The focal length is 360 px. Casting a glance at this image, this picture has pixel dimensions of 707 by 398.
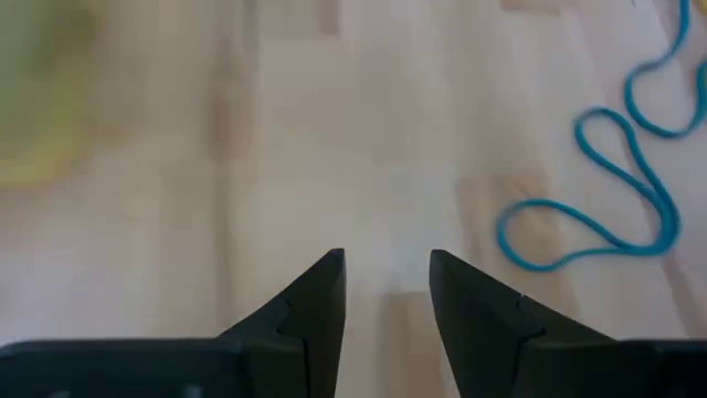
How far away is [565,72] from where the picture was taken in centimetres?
18.3

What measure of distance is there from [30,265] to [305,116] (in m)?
0.128

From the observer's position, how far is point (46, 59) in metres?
0.167

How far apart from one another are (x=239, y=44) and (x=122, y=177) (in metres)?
0.084

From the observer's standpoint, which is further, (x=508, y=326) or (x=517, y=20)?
(x=517, y=20)

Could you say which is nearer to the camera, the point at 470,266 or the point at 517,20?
the point at 470,266

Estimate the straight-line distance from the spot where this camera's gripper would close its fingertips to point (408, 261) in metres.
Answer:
0.042

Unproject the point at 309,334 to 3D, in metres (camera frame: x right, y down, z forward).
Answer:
(-0.008, 0.022, 0.061)

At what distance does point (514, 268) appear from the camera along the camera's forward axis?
15.1 centimetres

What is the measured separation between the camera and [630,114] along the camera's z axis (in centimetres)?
17.7

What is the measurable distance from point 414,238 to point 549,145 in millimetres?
81

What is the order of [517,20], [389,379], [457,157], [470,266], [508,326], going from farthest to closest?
[517,20] → [457,157] → [389,379] → [470,266] → [508,326]

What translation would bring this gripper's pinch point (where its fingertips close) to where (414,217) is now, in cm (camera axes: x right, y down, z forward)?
(1.5, -1.3, 4.6)

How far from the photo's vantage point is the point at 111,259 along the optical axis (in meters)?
0.144

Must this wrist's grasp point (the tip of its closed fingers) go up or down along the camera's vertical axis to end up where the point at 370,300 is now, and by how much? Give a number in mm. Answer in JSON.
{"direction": "down", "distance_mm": 20}

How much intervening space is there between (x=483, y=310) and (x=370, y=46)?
0.151 metres

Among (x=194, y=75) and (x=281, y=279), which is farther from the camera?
(x=194, y=75)

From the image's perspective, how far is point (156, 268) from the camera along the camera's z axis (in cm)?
14.4

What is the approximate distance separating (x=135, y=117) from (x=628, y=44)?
254 mm

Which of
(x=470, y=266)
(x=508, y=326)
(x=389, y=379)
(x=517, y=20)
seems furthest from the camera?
(x=517, y=20)

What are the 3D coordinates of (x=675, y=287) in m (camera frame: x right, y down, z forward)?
(0.137, 0.037, 0.152)

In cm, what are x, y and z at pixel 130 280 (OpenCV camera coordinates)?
(-9.0, 3.1, 14.2)

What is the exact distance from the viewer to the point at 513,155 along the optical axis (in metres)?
0.167

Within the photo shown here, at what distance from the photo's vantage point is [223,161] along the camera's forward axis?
159 millimetres

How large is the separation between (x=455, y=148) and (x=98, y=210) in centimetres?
15.8

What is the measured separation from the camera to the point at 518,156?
0.548 feet

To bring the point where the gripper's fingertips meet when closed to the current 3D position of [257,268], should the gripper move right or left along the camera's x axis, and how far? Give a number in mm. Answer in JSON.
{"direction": "left", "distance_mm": 50}
